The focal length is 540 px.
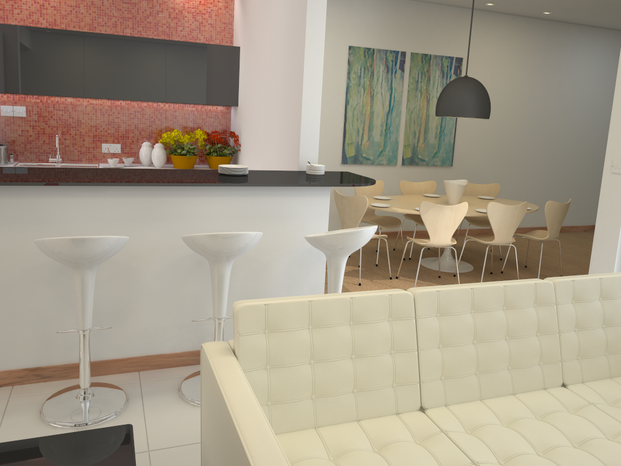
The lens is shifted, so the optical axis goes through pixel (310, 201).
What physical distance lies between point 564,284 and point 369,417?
1.19 meters

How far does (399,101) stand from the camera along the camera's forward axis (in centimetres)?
718

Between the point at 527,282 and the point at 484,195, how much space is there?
4.61m

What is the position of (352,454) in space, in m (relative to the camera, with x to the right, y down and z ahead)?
(0.15, 0.92, 1.96)

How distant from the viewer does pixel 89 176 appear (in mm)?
3230

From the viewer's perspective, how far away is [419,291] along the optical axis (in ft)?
7.66

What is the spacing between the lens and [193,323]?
3.46m

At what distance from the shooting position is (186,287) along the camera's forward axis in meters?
3.41

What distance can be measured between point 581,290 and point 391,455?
1.35 metres

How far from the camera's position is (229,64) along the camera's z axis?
19.6ft

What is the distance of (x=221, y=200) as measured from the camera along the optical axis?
11.1 ft

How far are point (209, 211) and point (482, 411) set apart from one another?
6.35 ft

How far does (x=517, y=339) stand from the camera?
2488mm

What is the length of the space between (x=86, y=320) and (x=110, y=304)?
16.0 inches

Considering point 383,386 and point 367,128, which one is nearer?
point 383,386

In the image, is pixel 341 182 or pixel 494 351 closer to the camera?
pixel 494 351

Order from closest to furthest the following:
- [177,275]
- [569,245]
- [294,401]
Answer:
[294,401]
[177,275]
[569,245]

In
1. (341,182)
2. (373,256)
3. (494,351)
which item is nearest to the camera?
(494,351)

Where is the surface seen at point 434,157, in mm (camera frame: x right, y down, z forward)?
(1736, -613, 7516)

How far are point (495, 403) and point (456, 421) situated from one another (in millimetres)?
258

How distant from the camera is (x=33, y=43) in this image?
17.3 feet

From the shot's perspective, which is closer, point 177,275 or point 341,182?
point 177,275

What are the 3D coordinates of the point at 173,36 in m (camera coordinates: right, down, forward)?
(-1.55, -1.85, 6.05)
